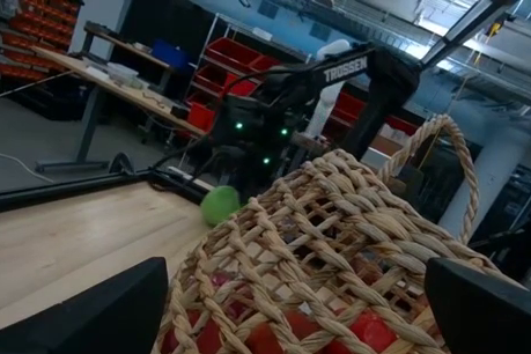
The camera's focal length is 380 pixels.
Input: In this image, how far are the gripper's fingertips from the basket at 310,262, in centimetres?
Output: 7.8 cm
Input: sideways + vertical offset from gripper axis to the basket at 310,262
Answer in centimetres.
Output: 1.0 cm right; 3.2 cm down
